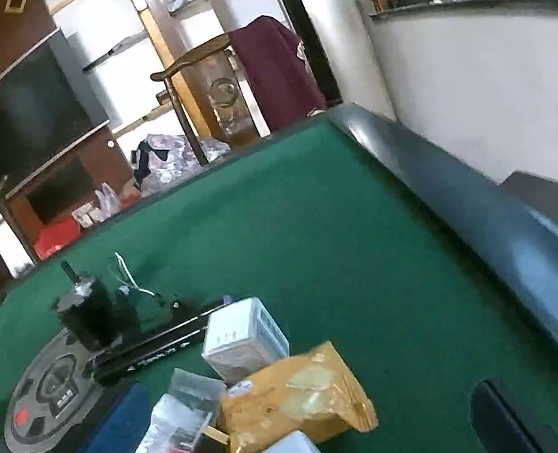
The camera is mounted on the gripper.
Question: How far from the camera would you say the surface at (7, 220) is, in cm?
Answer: 102.1 cm

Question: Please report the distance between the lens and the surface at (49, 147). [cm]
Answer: 198.1 cm

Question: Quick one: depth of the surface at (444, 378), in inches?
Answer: 6.7 in

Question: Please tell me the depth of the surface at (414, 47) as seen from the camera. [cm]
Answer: 146.4 cm

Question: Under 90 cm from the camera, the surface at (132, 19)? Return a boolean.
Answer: false

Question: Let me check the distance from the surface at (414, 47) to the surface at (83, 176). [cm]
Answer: 196.4 cm

